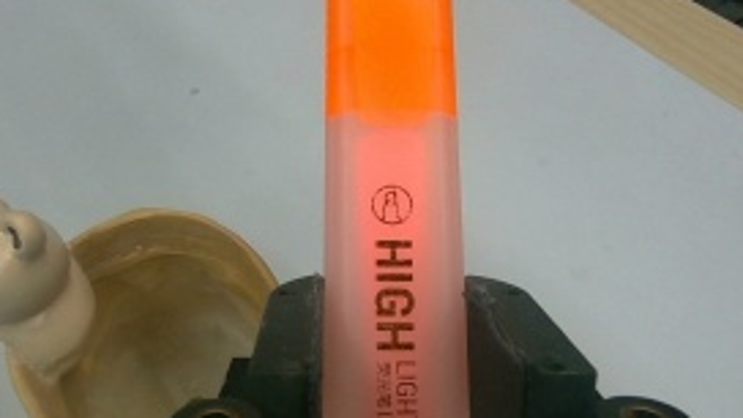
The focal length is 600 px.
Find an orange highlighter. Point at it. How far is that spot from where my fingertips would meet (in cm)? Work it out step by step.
Where the fingertips would meet: at (387, 326), depth: about 11.2 cm
Orange highlighter: at (394, 408), depth: about 8.1 cm
Forward = object depth - fingertip depth = 8.1 - 11.2 = -3.1 cm
Right of the fingertips: about -0.1 cm
Down from the fingertips: about 0.9 cm
Distance = sqrt(forward^2 + right^2 + down^2) = sqrt((-3.1)^2 + (-0.1)^2 + 0.9^2) = 3.2 cm
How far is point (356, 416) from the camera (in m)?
0.082
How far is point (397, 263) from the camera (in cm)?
8.2
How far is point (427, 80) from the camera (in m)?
0.085
